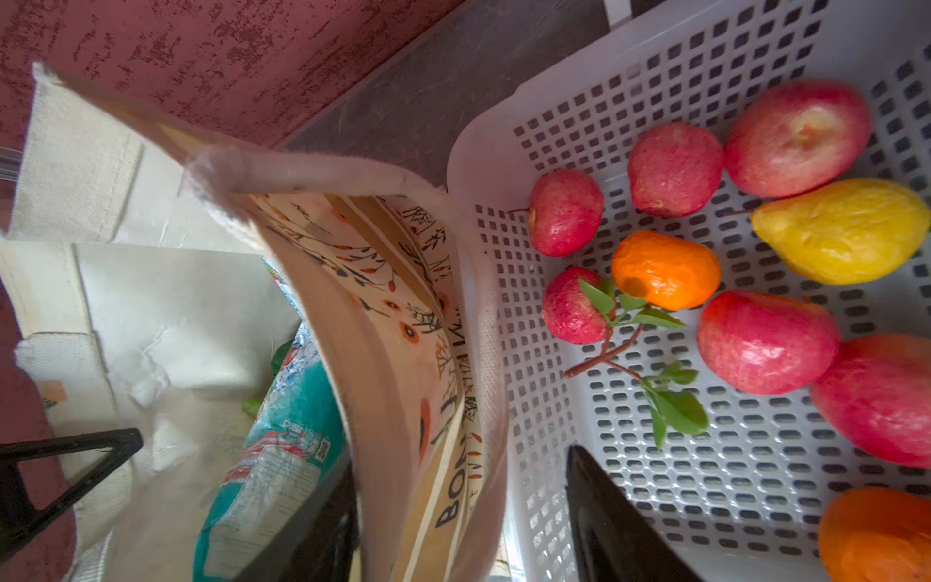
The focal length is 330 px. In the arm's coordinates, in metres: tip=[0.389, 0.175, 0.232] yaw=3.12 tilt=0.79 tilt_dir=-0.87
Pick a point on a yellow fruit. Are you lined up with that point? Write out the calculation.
Yellow fruit: at (842, 229)
Where the gripper would land, going straight down: (597, 368)
Error right in the picture ≈ 0.130 m
Error up in the picture ≈ 0.083 m
Picture right, in the arm's axes = (cos(yaw), sin(yaw)) = (cos(3.12), sin(3.12)) = (-1.000, 0.022)
Picture up, in the arm's axes = (-sin(yaw), cos(yaw)) = (-0.022, -1.000)
Move = error right × picture right + error up × picture up = 0.130 × (-1.000, 0.022) + 0.083 × (-0.022, -1.000) = (-0.132, -0.080) m
New position = tip + move = (0.389, 0.175) + (-0.132, -0.080) = (0.257, 0.095) m
Distance to move = √((-0.132)² + (-0.080)²) = 0.154 m
Lined up (within 0.02 m)? 0.154 ≥ 0.02, so no
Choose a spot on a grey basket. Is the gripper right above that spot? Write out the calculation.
Grey basket: at (554, 101)
Where the gripper would land, going straight down: (597, 368)
Error right in the picture ≈ -0.003 m
Error up in the picture ≈ 0.168 m
Picture right, in the arm's axes = (cos(yaw), sin(yaw)) = (cos(3.12), sin(3.12)) = (-1.000, 0.022)
Picture up, in the arm's axes = (-sin(yaw), cos(yaw)) = (-0.022, -1.000)
Move = error right × picture right + error up × picture up = -0.003 × (-1.000, 0.022) + 0.168 × (-0.022, -1.000) = (-0.001, -0.168) m
New position = tip + move = (0.389, 0.175) + (-0.001, -0.168) = (0.388, 0.007) m
Distance to move = √((-0.001)² + (-0.168)²) = 0.168 m
Lined up (within 0.02 m)? 0.168 ≥ 0.02, so no
